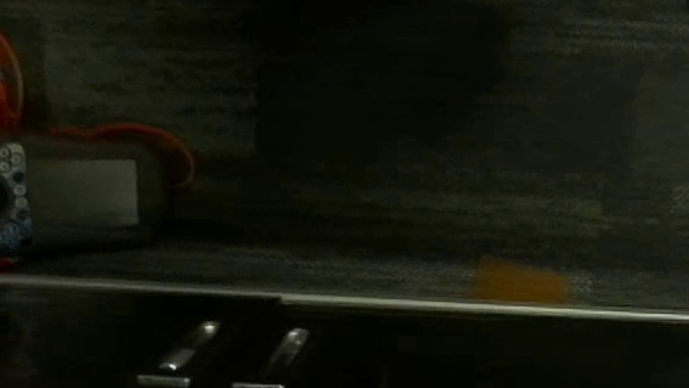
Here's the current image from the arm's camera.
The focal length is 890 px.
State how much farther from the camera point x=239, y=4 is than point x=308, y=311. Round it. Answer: roughly 0.2 m
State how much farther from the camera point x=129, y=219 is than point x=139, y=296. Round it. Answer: roughly 0.2 m
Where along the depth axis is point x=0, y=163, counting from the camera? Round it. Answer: roughly 1.3 m
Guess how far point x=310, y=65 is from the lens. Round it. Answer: roughly 1.3 m
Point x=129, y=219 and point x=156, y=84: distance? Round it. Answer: roughly 0.2 m
